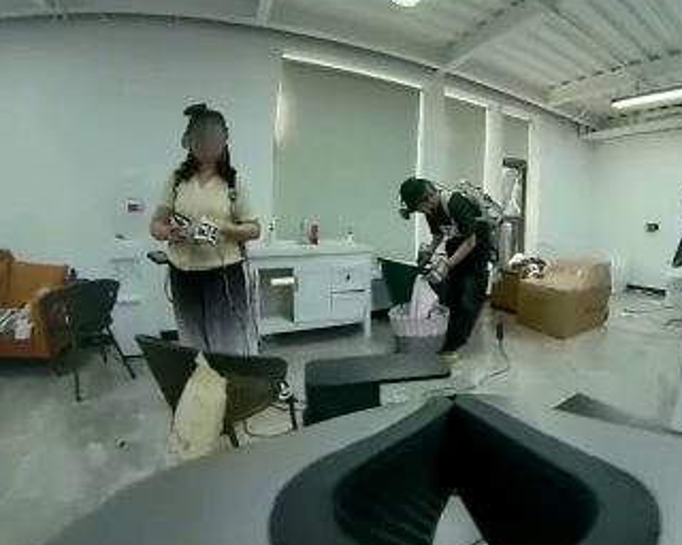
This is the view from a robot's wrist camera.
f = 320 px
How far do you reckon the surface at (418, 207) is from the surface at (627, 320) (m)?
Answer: about 2.71 m
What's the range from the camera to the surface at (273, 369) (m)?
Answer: about 1.18 m
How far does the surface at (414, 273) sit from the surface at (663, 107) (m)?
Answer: about 4.43 m
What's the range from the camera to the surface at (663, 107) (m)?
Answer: about 2.63 m
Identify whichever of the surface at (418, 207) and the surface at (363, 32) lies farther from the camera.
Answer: the surface at (363, 32)
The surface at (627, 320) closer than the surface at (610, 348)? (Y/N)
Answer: N
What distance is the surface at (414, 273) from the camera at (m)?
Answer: about 2.63 m
